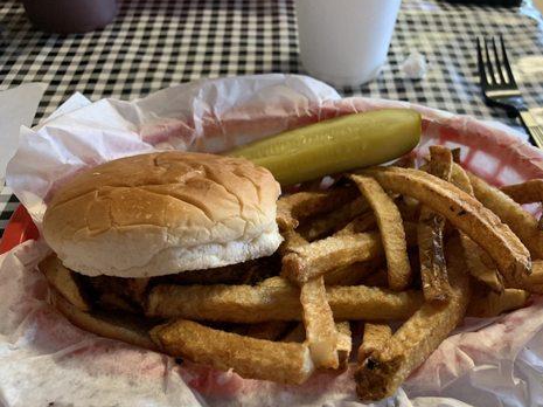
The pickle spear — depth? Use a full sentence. The pickle spear sits 14.5 inches from the camera.
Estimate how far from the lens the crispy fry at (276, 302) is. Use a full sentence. From where the picture was taken, the crispy fry at (276, 302) is about 11.9 inches away.
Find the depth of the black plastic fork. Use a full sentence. The black plastic fork is at a depth of 19.4 inches.
